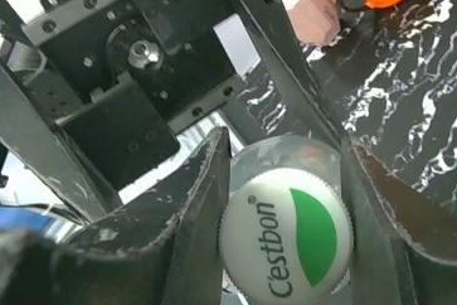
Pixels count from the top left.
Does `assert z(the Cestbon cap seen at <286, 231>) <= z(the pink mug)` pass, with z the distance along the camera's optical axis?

yes

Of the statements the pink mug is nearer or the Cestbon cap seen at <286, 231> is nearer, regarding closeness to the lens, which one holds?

the Cestbon cap is nearer

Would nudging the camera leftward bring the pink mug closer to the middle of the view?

no

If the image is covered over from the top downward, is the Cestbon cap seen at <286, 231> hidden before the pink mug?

no

